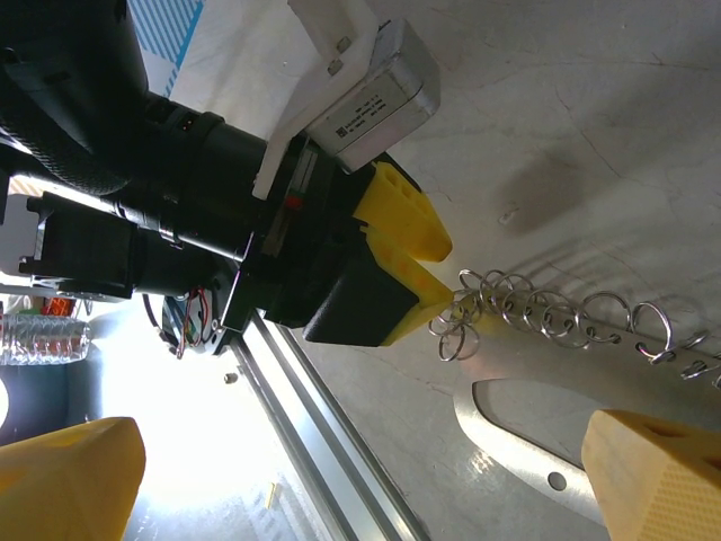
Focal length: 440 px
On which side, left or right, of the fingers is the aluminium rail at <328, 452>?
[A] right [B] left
[B] left

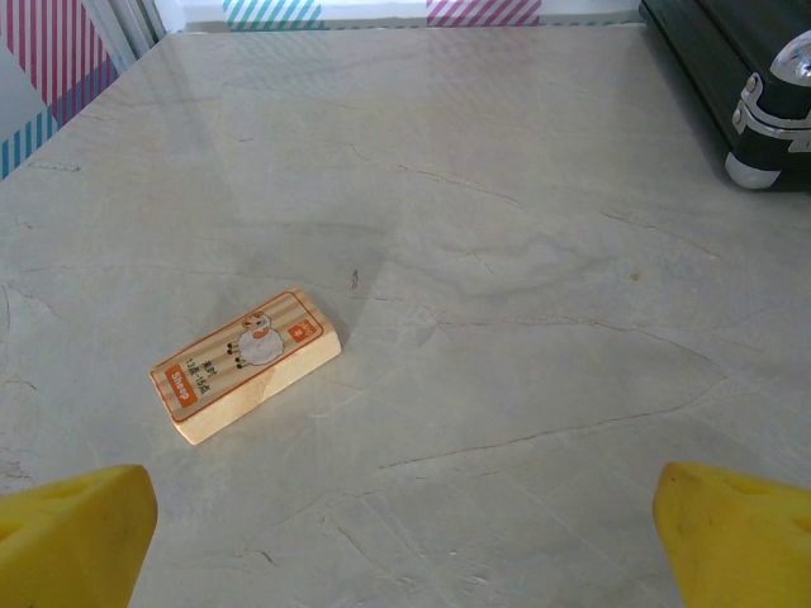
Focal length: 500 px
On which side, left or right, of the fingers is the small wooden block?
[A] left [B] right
[A] left

